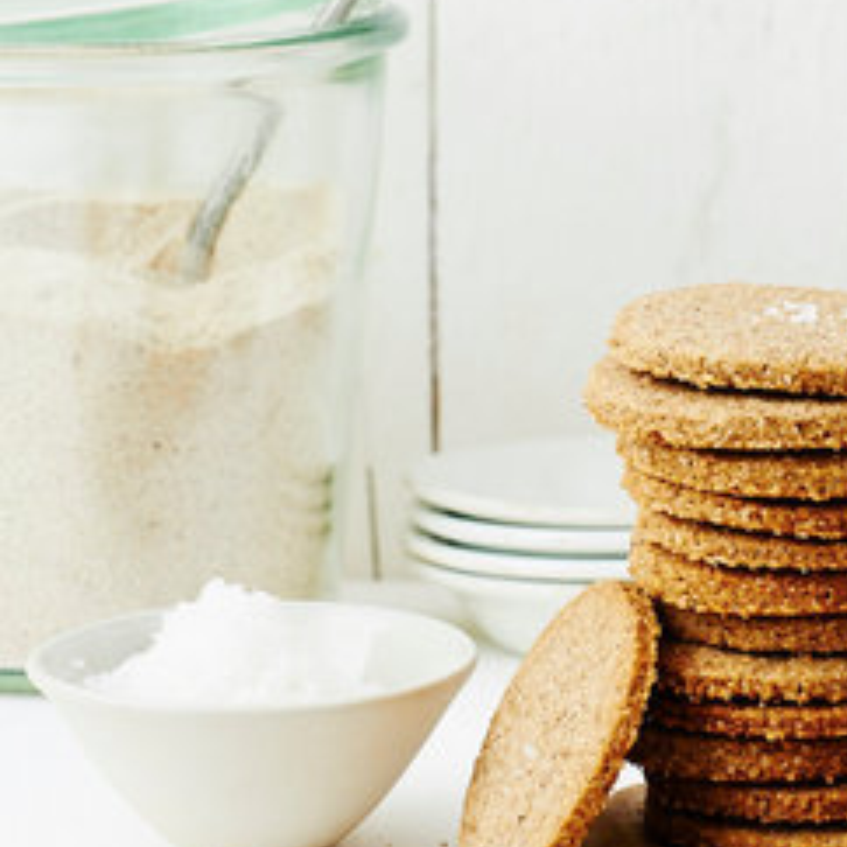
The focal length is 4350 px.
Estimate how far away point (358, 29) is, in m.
0.928
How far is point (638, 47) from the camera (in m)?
1.045
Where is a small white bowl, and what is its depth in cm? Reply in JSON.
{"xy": [257, 747], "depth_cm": 79.6}
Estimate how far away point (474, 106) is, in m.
1.046
